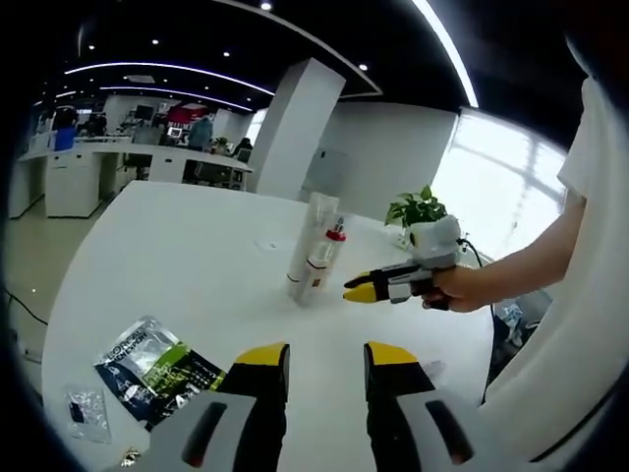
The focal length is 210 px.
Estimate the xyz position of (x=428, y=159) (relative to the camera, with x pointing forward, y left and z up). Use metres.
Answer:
(2.249, -1.334, 1.143)

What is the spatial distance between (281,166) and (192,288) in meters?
2.527

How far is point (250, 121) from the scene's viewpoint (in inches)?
190.28

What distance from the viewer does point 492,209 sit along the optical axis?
5.701 feet

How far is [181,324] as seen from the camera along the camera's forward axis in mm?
202

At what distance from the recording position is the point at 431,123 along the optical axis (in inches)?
84.70

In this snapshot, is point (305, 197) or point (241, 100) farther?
point (241, 100)

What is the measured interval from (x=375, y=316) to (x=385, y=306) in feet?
0.205

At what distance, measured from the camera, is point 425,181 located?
229.5cm

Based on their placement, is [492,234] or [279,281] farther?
[492,234]

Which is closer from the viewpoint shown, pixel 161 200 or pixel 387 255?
pixel 161 200

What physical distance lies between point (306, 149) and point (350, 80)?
150.7 centimetres

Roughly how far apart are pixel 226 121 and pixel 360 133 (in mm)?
4011

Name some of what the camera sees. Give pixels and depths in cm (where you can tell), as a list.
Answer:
- potted plant (419, 209): 99.0 cm
- tube (306, 244): 33.0 cm
- small clear packet (86, 408)
- red-collared bottle (331, 258): 34.2 cm
- dark green sachet (157, 364)

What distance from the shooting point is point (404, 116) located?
2411 millimetres

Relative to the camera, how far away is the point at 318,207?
310 millimetres

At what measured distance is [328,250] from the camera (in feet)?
1.079

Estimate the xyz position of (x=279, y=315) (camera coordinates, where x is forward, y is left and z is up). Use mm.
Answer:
(302, 68, -101)
